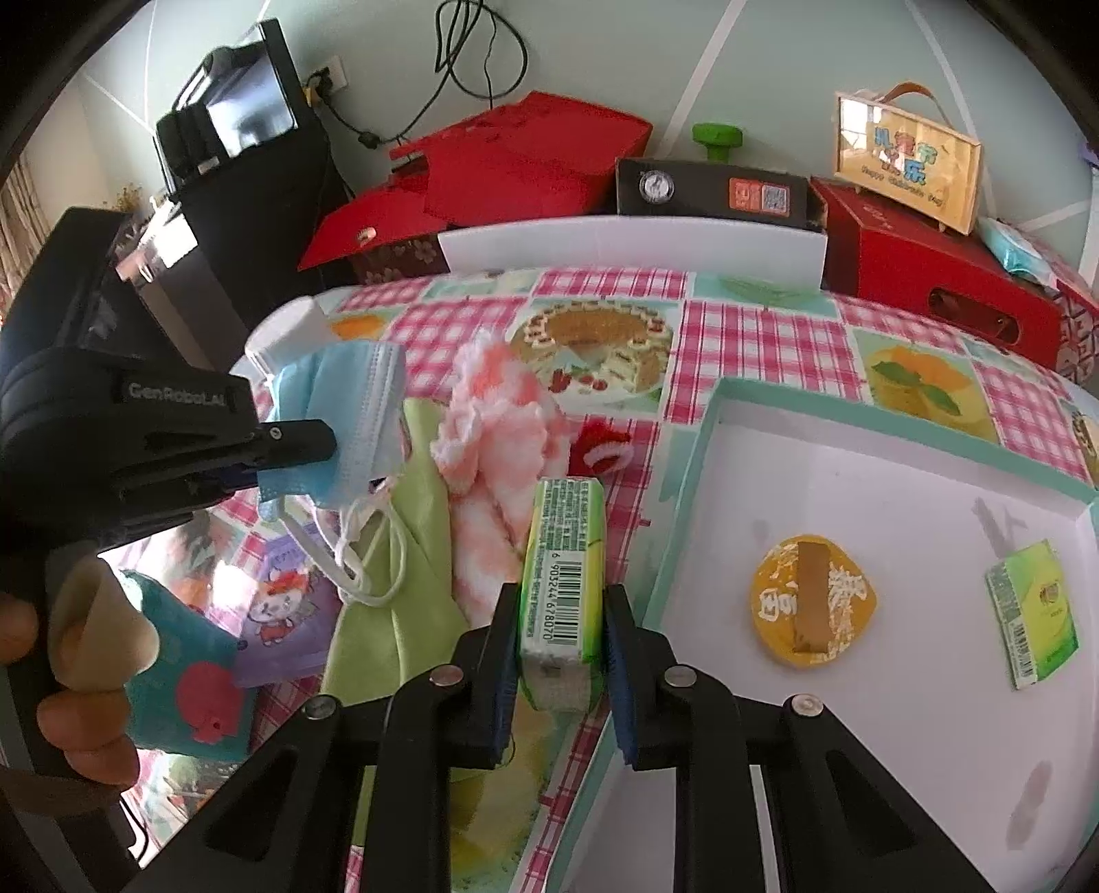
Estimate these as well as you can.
I'd like to know the width of the green packet near <562, 571>.
-> 2.0 centimeters.
